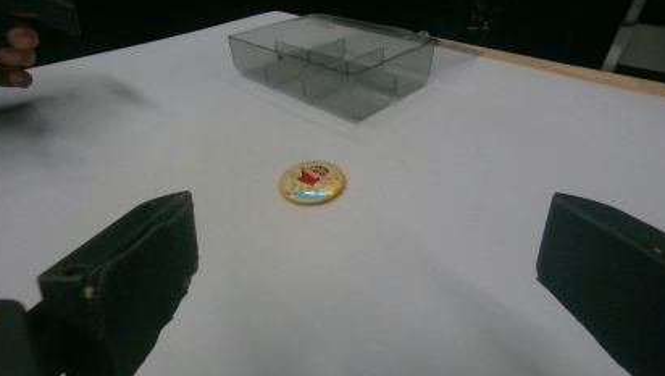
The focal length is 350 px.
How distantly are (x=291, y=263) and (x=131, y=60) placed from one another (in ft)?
1.397

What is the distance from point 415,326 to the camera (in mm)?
159

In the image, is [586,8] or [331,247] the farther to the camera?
[586,8]

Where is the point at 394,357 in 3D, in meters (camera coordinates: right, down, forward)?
(0.026, 0.072, 0.148)

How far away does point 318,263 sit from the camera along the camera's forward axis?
0.189 metres

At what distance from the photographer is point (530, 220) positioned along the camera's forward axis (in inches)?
8.21

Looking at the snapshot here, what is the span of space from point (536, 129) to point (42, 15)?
16.71 inches

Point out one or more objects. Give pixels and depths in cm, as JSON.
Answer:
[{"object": "badge", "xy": [312, 183], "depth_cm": 23.4}]

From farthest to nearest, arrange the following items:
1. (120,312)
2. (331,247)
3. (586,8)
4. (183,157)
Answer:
(586,8), (183,157), (331,247), (120,312)

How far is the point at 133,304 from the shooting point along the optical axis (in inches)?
2.41

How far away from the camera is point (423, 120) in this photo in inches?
12.06

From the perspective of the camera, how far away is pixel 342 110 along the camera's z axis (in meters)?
0.308

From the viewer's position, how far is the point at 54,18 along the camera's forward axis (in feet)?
0.957

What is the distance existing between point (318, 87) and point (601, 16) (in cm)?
159.6

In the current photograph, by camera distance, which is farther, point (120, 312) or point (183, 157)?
point (183, 157)

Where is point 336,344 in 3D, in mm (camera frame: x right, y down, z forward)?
(2, 68, 153)

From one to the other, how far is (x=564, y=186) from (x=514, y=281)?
0.097 metres

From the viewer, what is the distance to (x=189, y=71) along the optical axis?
1.381 feet
